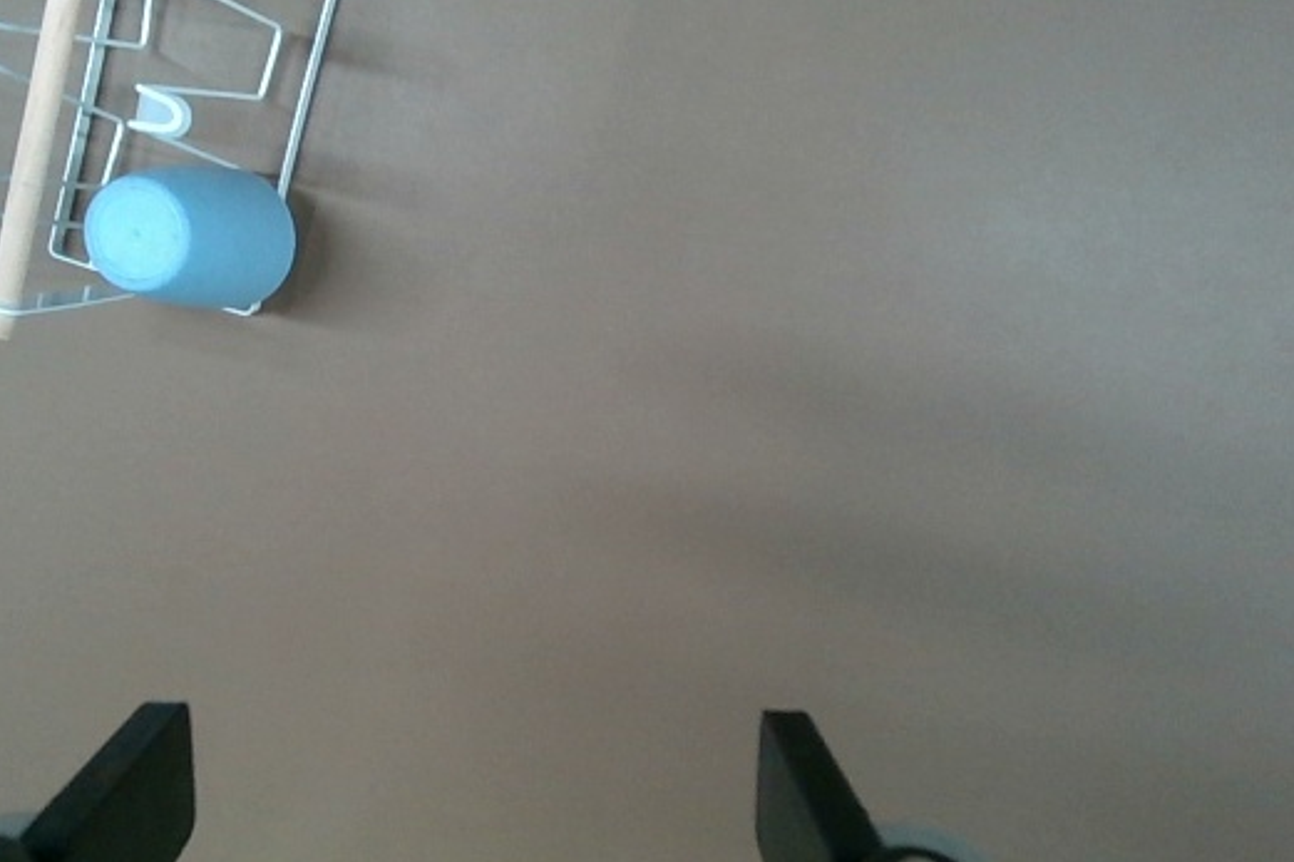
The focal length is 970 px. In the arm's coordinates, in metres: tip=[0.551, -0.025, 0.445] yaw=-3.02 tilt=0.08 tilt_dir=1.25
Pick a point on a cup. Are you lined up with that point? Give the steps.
Cup: pixel (190, 242)
Where the gripper would land: (544, 386)
Gap right in the image: about -0.158 m
Gap up in the image: about 0.092 m
Image right, in the arm's axes = (cos(yaw), sin(yaw)) = (cos(-3.02), sin(-3.02)) = (-0.993, -0.121)
Image up, in the arm's axes = (-sin(yaw), cos(yaw)) = (0.121, -0.993)
Move = gap right * image right + gap up * image up = -0.158 * (-0.993, -0.121) + 0.092 * (0.121, -0.993) = (0.168, -0.072) m
Target = tip + move = (0.551, -0.025) + (0.168, -0.072) = (0.719, -0.097) m
Length of the move = sqrt(0.168^2 + (-0.072)^2) = 0.183 m
Lined up (within 0.02 m)? 0.183 >= 0.02, so no
